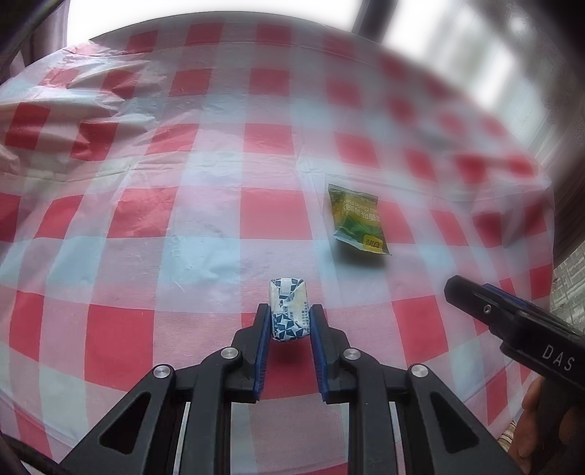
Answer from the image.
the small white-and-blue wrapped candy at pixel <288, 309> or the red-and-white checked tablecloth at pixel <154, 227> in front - The small white-and-blue wrapped candy.
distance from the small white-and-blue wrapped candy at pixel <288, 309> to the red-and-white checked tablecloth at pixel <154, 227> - 12.1 cm.
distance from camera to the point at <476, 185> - 26.1 cm.
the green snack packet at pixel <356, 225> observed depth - 17.5 cm.
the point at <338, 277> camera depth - 16.2 cm.
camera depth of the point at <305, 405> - 11.2 cm.
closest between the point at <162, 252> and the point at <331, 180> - The point at <162, 252>.
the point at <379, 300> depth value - 15.9 cm.
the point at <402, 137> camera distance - 28.3 cm.
